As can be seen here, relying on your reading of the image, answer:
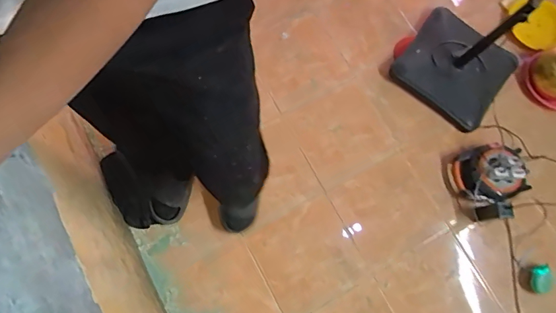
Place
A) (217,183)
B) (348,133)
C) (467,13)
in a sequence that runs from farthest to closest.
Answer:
(467,13)
(348,133)
(217,183)

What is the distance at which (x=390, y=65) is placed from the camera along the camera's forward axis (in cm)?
145.6

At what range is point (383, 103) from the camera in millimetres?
1415

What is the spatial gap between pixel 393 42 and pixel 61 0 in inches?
53.11

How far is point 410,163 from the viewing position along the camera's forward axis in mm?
1353

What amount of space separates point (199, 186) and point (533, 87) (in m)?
1.16

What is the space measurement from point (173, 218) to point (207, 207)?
109 millimetres

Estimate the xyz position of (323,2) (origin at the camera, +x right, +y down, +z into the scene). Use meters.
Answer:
(0.169, -0.576, 1.560)

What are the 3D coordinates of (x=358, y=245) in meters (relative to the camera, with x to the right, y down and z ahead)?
(0.250, 0.275, 1.292)

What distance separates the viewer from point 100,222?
1.03 m

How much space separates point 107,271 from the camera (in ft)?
3.00

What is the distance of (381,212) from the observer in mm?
1320

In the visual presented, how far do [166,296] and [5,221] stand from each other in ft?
2.28

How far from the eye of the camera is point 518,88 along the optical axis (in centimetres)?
144.3

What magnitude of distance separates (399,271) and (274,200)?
442 mm

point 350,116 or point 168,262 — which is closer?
point 168,262

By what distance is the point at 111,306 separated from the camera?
0.84 meters

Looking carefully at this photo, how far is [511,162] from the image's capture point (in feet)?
4.10

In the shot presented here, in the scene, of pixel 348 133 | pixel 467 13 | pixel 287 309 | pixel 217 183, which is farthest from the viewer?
pixel 467 13

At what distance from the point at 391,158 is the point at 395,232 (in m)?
0.24

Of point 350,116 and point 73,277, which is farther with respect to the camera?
point 350,116

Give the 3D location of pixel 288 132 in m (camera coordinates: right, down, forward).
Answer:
(0.034, -0.080, 1.392)

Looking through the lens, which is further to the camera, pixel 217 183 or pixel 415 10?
pixel 415 10
